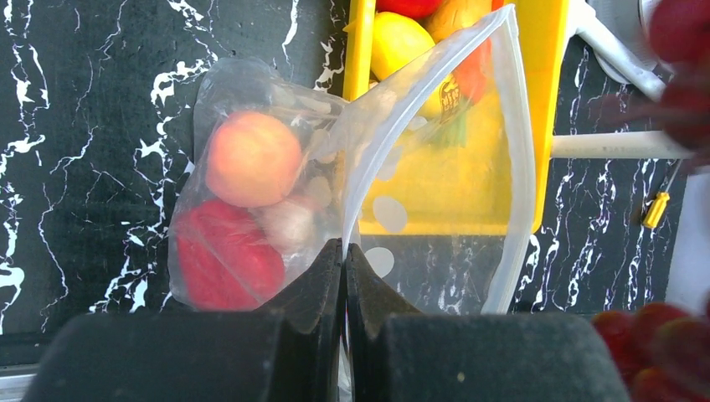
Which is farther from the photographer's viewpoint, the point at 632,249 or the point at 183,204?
the point at 632,249

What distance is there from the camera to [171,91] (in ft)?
0.975

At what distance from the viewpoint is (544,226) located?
508 millimetres

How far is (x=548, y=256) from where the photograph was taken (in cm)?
51.9

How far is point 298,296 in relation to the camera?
8.7 cm

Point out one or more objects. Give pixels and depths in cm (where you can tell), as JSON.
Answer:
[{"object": "clear zip-top bag", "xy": [277, 193]}, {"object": "zipper strip", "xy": [518, 135]}, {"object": "red fruit", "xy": [218, 266], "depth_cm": 28.3}, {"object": "pale garlic bulb", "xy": [285, 223], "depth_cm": 28.0}]

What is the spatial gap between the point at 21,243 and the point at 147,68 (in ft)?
0.535

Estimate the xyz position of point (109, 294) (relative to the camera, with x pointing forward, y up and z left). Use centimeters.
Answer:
(29.5, -7.4, 19.7)

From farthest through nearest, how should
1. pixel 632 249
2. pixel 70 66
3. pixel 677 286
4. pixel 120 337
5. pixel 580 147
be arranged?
pixel 677 286
pixel 632 249
pixel 580 147
pixel 70 66
pixel 120 337

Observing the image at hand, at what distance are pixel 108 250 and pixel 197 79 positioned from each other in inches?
6.26

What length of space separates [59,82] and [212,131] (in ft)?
0.364

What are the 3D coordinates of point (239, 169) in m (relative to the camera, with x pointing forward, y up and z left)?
(0.274, 0.026, 0.082)

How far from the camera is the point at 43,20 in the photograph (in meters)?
0.258

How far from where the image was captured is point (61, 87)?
0.267m

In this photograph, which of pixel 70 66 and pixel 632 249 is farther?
pixel 632 249

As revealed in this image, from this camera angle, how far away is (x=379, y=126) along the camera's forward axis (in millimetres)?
142

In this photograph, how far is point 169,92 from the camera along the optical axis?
29.6 centimetres

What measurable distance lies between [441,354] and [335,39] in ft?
1.192
